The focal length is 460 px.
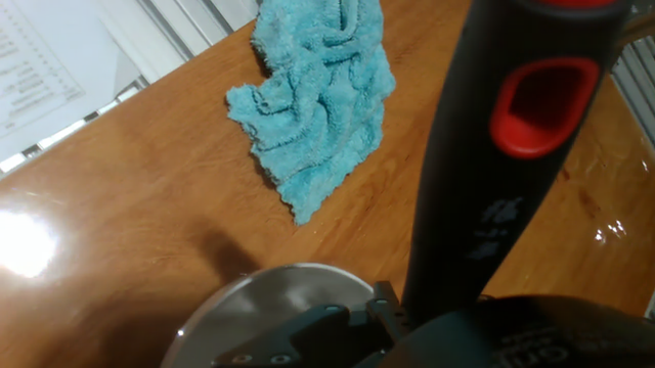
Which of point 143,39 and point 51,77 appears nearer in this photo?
point 51,77

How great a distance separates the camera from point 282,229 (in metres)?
0.40

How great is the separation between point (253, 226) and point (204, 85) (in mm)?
123

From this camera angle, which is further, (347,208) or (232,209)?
(347,208)

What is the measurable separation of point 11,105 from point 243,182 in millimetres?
167

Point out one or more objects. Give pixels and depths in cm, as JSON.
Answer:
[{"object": "blue cloth", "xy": [318, 112], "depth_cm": 40.8}]

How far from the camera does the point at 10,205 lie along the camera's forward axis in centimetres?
30.3

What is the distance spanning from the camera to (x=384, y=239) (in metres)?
0.45

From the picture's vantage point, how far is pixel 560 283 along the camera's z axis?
22.25 inches

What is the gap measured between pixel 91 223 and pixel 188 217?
66mm

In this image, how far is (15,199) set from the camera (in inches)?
12.01

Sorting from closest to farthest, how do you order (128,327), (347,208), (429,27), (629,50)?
(128,327), (347,208), (429,27), (629,50)

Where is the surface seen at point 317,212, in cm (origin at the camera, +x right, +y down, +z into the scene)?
(-1.5, 2.3, 41.5)

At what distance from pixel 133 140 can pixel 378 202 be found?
0.22 m

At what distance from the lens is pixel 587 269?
1.958 ft

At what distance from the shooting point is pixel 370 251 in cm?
43.6

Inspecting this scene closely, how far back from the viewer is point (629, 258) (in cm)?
64.8

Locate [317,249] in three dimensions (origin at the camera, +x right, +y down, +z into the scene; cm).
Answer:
(-1.4, 5.7, 40.9)
